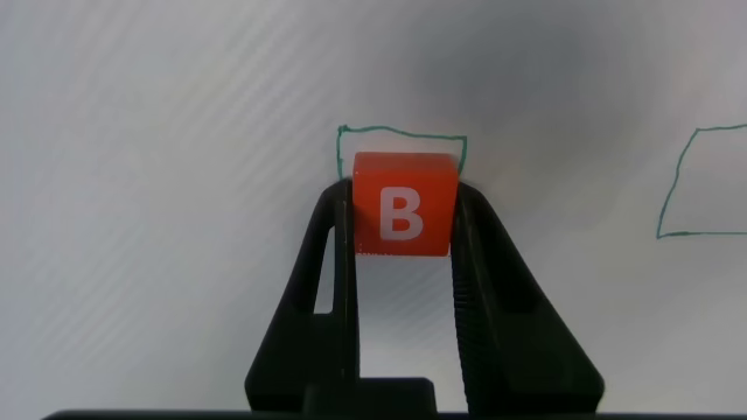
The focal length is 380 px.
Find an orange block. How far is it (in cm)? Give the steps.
Location: (405, 182)
Opposite edges: (403, 255), (406, 153)
Span in pixels = √((406 - 403)² + (255 - 153)²) = 102 px
Physical span ≈ 3.1 cm
Distance = focal length × physical span / span in pixels = 380 × 3.1 / 102 = 11.5 cm
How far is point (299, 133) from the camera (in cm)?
11.6
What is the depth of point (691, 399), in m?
0.171
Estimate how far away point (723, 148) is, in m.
0.117
